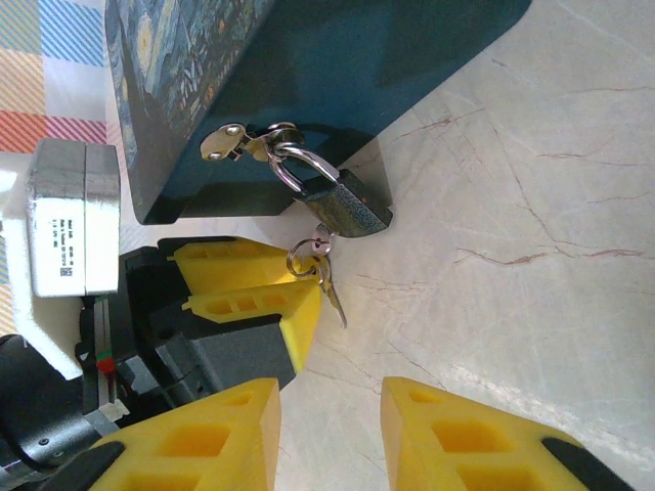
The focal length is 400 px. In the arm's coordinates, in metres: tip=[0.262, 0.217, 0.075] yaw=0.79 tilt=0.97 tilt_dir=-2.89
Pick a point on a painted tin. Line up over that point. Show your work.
Painted tin: pixel (409, 61)
Spot straight below the gripper: (483, 346)
Offset right in the image ≈ -0.009 m
Offset up in the image ≈ 0.091 m
Image right, in the arm's axes = (cos(yaw), sin(yaw)) = (cos(0.79), sin(0.79)) = (0.704, 0.710)
Image up, in the arm's axes = (-sin(yaw), cos(yaw)) = (-0.710, 0.704)
Move = offset right × image right + offset up × image up = -0.009 × (0.704, 0.710) + 0.091 × (-0.710, 0.704) = (-0.071, 0.058) m
New position = tip + move = (0.262, 0.217) + (-0.071, 0.058) = (0.191, 0.275) m
Length of the move = √((-0.071)² + 0.058²) = 0.092 m
Lined up before the move (within 0.02 m)? 0.092 ≥ 0.02, so no
